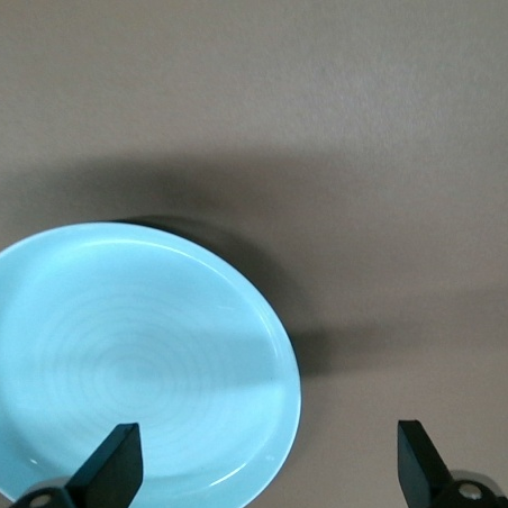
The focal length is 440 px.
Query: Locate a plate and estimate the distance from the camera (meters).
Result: column 115, row 364, 0.245 m
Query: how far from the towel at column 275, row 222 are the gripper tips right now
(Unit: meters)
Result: not found
